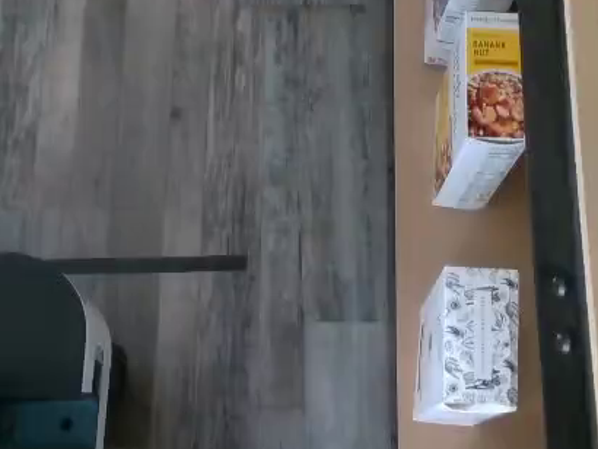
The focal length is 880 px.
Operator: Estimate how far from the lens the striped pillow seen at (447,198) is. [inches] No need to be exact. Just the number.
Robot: not in the image
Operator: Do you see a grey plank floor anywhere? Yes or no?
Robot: yes
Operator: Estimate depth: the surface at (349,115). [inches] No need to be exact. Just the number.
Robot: 42
